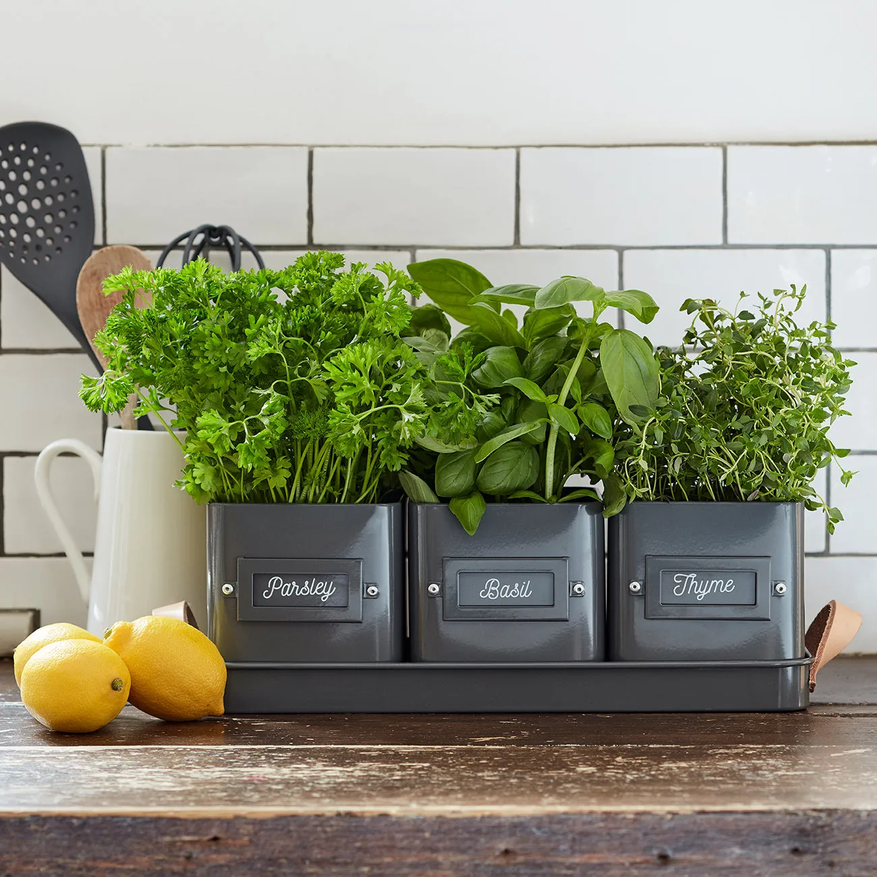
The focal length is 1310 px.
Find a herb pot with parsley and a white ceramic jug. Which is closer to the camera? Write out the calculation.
Herb pot with parsley: pixel (281, 442), depth: about 79.1 cm
White ceramic jug: pixel (134, 527), depth: about 90.2 cm
Compare the depths: 79.1 < 90.2
Closer: herb pot with parsley
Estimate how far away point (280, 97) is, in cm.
101.2
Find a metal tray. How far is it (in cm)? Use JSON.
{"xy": [519, 687], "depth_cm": 80.7}
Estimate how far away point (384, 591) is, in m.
0.80
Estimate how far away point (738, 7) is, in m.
1.01
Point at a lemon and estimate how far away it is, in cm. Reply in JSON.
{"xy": [170, 667], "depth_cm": 77.5}
